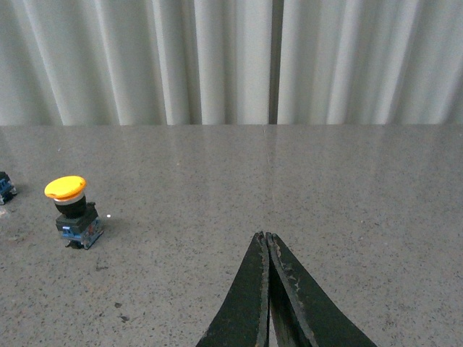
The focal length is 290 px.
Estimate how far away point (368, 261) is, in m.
0.299
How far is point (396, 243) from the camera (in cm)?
31.9
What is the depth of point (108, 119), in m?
0.710
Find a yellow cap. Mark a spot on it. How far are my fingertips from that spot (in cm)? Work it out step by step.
Where the fingertips would meet: pixel (254, 241), depth ≈ 10.0 cm
Yellow cap: pixel (65, 188), depth ≈ 27.4 cm
Ahead = object depth - fingertip depth = 27.4 - 10.0 = 17.4 cm
Right of the fingertips ≈ -16.7 cm
Down from the fingertips ≈ -1.2 cm
Total distance = sqrt(ahead^2 + right^2 + down^2) = sqrt(17.4^2 + (-16.7)^2 + (-1.2)^2) = 24.1 cm
